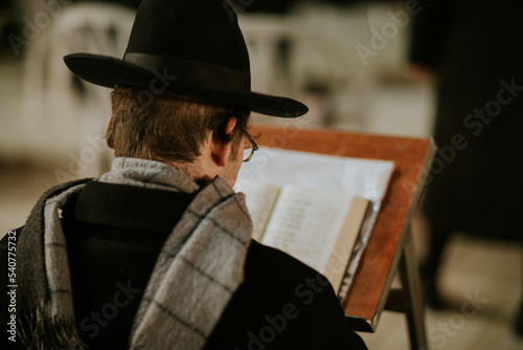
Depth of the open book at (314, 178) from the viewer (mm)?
The open book at (314, 178) sits about 1459 mm away.
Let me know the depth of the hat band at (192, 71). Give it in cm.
It's about 105.9 cm away.
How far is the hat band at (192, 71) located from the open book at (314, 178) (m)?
Just about 0.458 m.
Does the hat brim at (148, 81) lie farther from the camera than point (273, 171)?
no
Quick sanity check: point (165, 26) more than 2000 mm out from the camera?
no
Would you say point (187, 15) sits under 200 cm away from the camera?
yes
